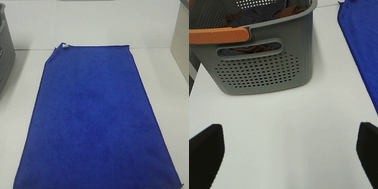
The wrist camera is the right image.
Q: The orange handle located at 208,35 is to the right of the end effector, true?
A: no
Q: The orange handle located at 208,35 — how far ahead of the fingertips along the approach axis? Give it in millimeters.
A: 221 mm
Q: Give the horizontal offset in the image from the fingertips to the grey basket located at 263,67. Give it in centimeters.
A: left: 4.9 cm
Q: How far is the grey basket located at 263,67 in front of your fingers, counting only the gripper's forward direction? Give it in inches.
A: 10.8 in
